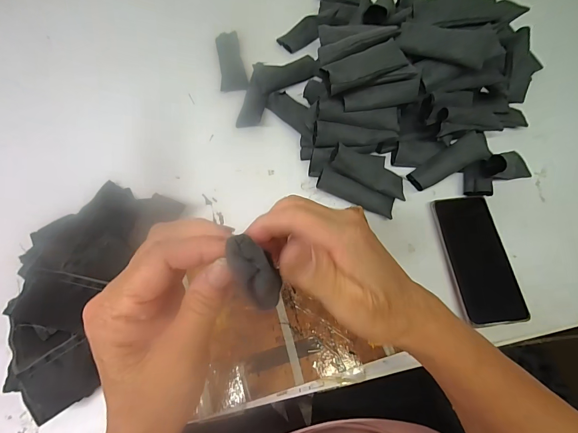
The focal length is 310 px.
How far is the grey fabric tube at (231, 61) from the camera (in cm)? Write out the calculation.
Edge pixels: (228, 32), (235, 91)
Actual size ≈ 9.2 cm
Apparent size = √((235 - 228)² + (91 - 32)²) = 59 px
Distance = focal length · actual size / apparent size = 310 · 9.2 / 59 = 48.3 cm
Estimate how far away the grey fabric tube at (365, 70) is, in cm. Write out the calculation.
Edge pixels: (329, 81), (402, 51)
Actual size ≈ 9.2 cm
Apparent size = √((402 - 329)² + (81 - 51)²) = 79 px
Distance = focal length · actual size / apparent size = 310 · 9.2 / 79 = 36.1 cm
